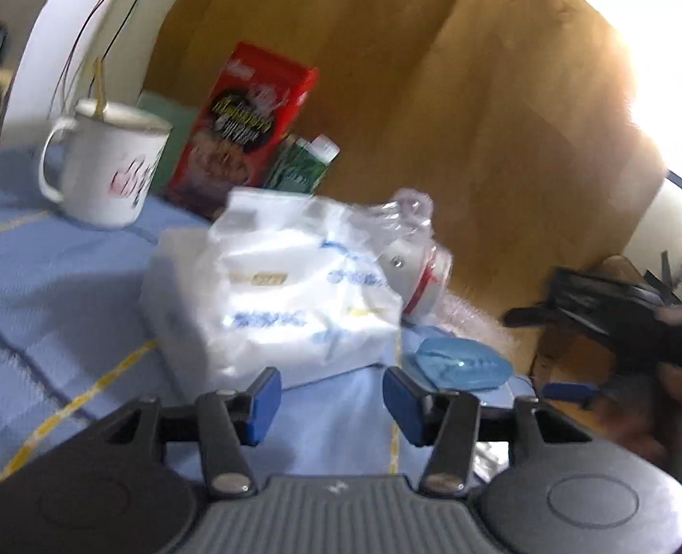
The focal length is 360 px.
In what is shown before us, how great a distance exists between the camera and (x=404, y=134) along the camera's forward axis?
421 mm

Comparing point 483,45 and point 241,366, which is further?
point 483,45

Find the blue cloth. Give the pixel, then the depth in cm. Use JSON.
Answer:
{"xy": [38, 298], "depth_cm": 14.0}

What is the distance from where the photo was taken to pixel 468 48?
0.370 metres

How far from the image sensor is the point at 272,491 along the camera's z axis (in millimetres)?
57

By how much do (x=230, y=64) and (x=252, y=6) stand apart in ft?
0.569

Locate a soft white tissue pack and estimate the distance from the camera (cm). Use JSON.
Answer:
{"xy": [276, 292], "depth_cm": 17.7}

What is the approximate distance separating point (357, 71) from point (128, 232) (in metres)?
0.330

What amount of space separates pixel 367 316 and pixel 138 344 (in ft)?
0.464

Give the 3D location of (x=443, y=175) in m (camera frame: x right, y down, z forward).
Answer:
(0.131, -0.131, 0.433)

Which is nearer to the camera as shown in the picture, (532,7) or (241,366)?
(241,366)

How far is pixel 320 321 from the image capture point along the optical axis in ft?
0.635

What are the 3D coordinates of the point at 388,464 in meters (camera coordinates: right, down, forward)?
(0.027, 0.106, 0.182)

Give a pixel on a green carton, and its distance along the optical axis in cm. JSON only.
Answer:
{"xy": [302, 164], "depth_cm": 33.6}

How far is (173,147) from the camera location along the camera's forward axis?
13.44 inches

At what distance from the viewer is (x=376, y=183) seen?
445mm

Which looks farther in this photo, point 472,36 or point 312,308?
point 472,36

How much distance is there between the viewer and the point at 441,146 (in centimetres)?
42.1

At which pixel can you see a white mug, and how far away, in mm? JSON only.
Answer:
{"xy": [103, 166], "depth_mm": 205}

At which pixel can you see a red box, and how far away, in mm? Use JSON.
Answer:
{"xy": [242, 128], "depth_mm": 315}

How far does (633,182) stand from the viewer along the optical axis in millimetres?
391

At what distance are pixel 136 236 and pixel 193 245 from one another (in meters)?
0.131
